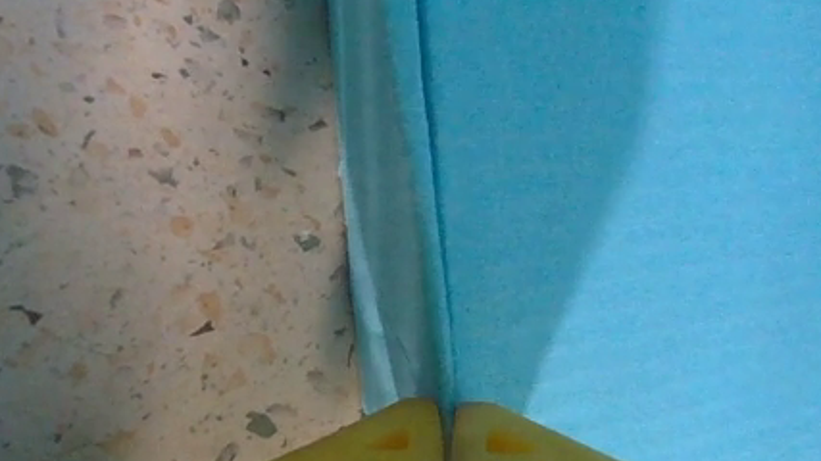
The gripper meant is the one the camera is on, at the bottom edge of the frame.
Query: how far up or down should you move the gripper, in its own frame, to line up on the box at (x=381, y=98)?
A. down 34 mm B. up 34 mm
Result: B. up 34 mm
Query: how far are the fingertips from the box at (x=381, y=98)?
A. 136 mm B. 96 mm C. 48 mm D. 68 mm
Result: C. 48 mm
